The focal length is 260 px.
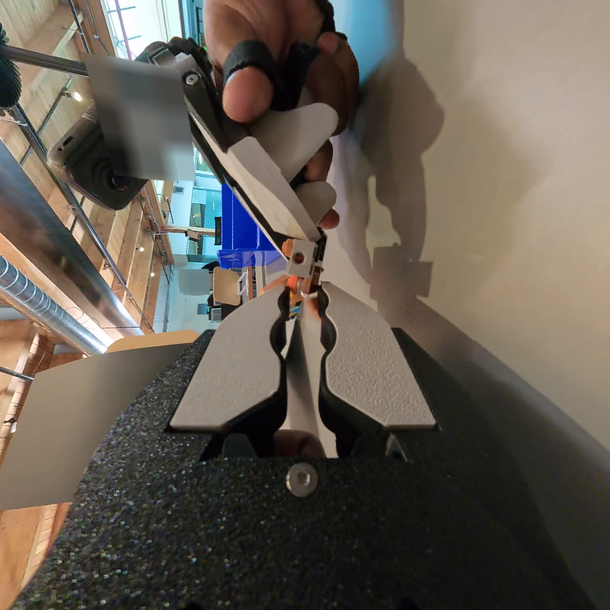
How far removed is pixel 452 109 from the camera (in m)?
0.108

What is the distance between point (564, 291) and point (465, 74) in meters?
0.093

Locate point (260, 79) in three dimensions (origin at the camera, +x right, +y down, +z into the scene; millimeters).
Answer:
(-19, -98, 111)

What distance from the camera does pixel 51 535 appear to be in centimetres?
382.0

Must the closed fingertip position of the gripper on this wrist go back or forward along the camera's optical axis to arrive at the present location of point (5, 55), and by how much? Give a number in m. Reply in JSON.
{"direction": "forward", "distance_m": 0.932}

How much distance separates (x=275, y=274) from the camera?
1.633 feet

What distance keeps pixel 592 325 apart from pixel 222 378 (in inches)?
3.96

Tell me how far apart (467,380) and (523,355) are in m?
0.024

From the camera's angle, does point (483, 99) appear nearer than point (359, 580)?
No

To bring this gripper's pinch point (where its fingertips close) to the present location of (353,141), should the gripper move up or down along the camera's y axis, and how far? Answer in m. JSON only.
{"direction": "up", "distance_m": 0.114}

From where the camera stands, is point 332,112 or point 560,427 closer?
point 560,427

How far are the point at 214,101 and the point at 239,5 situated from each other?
57mm

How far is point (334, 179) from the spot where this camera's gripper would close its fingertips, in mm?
134

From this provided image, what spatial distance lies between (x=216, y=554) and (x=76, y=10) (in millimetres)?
7044

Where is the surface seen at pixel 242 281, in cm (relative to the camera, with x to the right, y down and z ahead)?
(-55.9, -21.2, 229.2)

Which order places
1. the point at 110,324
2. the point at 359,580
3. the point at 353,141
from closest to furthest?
1. the point at 359,580
2. the point at 353,141
3. the point at 110,324

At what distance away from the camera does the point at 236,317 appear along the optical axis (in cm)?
10.1

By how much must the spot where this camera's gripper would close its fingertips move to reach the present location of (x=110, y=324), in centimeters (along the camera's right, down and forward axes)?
(-314.1, 31.9, 398.1)

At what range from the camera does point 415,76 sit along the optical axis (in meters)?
0.129

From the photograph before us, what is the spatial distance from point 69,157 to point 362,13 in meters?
0.218

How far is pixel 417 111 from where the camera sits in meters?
0.128

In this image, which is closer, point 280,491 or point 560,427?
point 280,491

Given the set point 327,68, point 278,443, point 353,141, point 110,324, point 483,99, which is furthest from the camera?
point 110,324

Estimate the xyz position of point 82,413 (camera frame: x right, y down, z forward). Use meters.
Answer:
(-0.488, 0.238, 0.561)

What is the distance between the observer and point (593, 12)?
66mm

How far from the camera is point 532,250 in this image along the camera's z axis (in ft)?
0.260

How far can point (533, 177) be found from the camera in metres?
0.079
